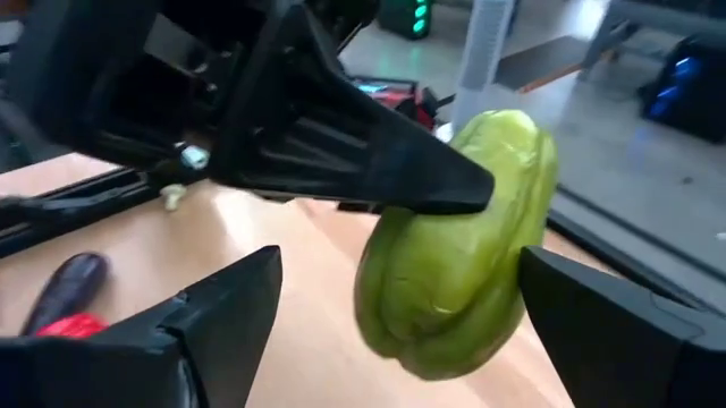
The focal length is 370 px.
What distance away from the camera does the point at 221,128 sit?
0.346 ft

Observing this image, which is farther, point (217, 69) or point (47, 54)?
point (217, 69)

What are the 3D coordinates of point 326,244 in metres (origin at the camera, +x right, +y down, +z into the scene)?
(-0.049, 0.051, 0.482)

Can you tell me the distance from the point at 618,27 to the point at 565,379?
3002 mm

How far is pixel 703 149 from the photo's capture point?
1989 millimetres

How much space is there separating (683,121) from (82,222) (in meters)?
2.75

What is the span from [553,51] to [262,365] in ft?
10.54

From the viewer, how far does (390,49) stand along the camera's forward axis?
2.94m

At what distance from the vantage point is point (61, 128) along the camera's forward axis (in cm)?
8.5

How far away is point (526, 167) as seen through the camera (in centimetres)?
12.0

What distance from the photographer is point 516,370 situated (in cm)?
36.2

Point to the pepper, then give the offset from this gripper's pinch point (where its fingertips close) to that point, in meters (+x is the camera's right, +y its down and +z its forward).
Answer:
(461, 255), offset (0.017, -0.004, -0.005)

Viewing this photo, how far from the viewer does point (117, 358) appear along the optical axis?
47mm

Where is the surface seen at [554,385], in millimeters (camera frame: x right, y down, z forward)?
(182, 173, 350)

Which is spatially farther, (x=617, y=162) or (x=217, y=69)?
(x=617, y=162)

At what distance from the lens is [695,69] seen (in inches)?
77.33
